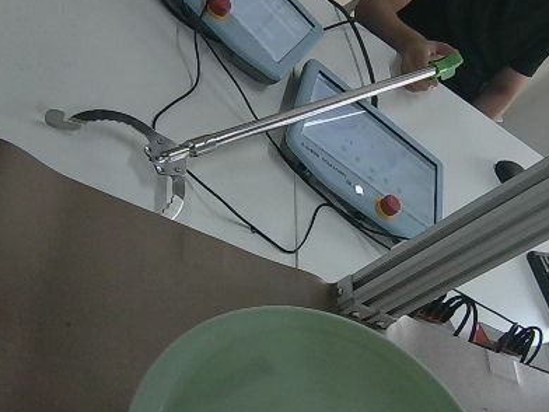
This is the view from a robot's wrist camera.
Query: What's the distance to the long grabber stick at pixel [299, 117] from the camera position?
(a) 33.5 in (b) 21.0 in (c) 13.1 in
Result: a
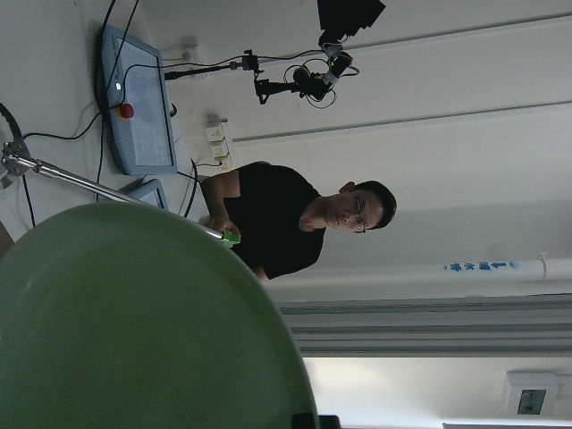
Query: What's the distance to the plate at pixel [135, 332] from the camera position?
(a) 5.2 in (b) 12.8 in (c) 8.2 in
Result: c
